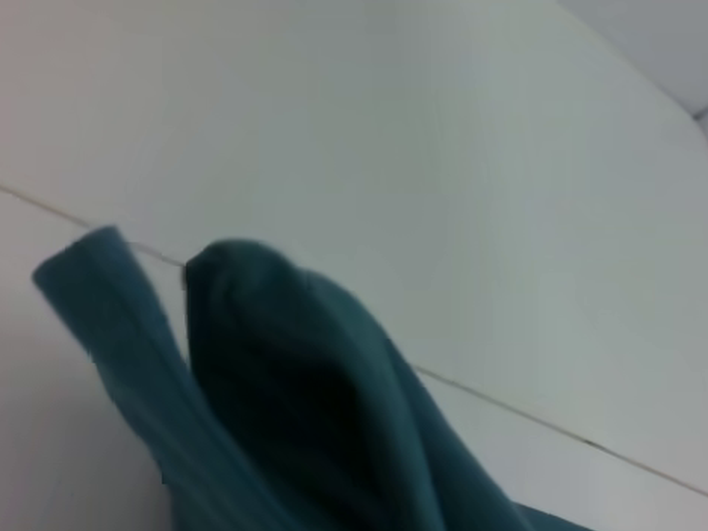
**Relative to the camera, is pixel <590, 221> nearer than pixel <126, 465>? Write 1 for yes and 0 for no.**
0

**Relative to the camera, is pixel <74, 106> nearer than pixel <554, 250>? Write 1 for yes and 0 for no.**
1

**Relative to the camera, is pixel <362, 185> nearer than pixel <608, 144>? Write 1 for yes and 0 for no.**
1

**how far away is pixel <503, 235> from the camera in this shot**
around 62.7 centimeters

